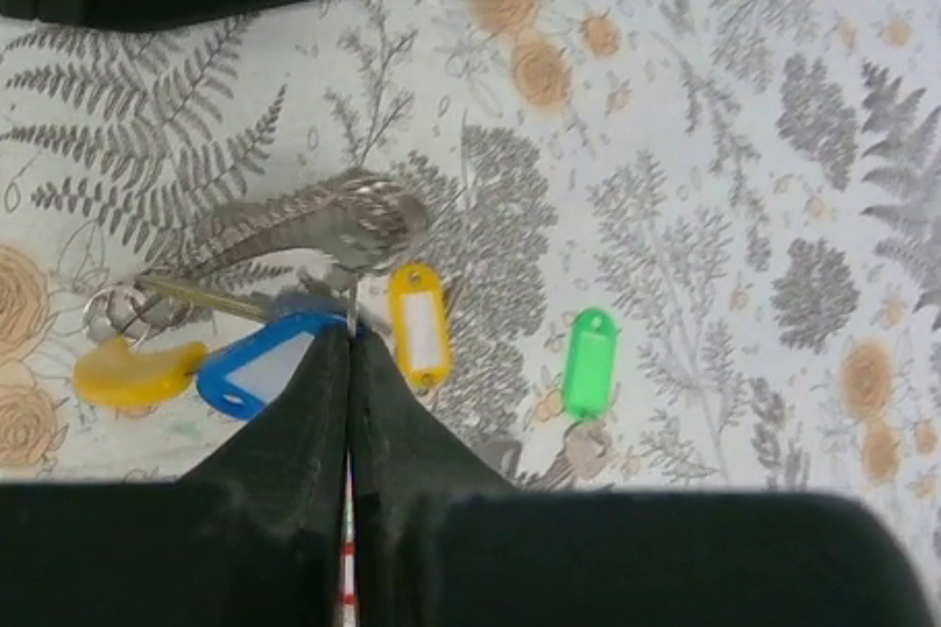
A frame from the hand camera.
After a horizontal flip of the image, would the green-tagged key near (588, 375) sit on the right side of the blue tag near (238, 379)?
Answer: no
If motion from the yellow tag near (418, 313)'s position to the green-tagged key near (588, 375)'s position continued one more equal step, would it end up to the right or left of the green-tagged key near (588, 375)?
Answer: right
Which half of the photo would you search to find the blue tag near (238, 379), left or right?
Answer: left
